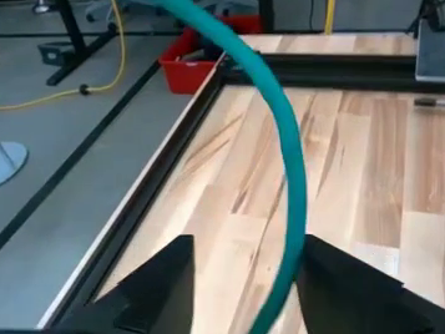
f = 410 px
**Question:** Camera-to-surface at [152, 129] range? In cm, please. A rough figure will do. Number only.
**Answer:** 205

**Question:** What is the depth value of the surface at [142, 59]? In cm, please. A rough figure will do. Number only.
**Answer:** 269

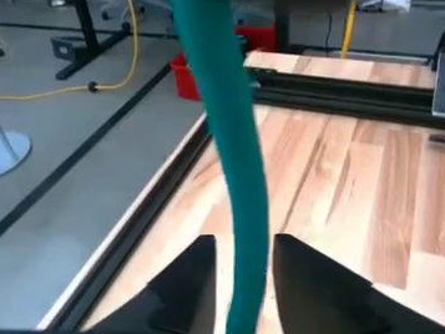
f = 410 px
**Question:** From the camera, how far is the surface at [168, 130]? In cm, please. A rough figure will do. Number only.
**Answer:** 205

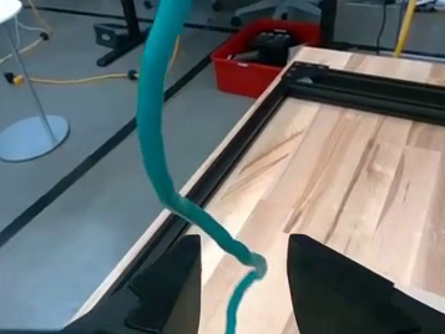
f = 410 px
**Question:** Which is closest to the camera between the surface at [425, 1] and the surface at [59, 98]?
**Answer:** surface at [59, 98]

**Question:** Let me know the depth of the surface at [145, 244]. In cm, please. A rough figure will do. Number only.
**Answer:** 42

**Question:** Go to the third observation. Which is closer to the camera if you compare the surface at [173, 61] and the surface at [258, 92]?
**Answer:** surface at [258, 92]

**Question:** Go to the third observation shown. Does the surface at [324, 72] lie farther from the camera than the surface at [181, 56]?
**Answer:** No.

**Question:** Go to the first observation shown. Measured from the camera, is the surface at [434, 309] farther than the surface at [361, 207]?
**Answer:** No.

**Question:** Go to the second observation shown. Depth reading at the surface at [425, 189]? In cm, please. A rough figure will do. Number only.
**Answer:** 48

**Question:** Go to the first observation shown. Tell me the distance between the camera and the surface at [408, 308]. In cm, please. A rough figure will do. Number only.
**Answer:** 7

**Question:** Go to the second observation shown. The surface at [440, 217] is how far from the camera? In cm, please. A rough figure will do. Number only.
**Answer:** 45

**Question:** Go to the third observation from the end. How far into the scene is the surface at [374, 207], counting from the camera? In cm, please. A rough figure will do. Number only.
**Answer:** 44

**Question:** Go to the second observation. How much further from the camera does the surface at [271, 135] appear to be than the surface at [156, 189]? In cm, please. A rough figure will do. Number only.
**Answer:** 9

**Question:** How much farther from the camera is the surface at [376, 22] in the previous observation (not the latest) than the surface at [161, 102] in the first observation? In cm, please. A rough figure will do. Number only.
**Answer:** 69

